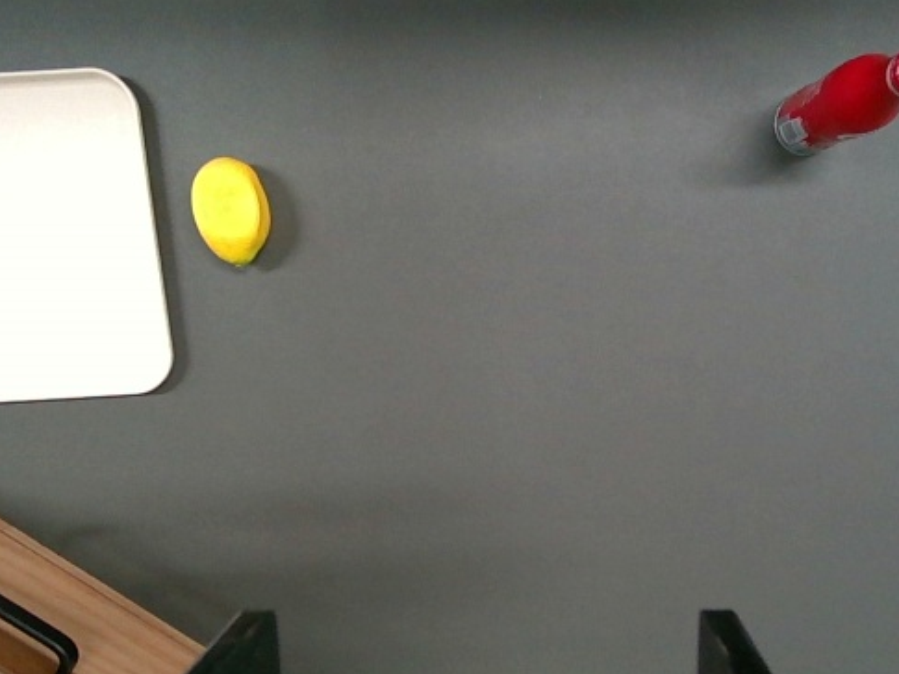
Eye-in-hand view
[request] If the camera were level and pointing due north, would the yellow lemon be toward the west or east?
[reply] west
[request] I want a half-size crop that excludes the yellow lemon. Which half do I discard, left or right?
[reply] left
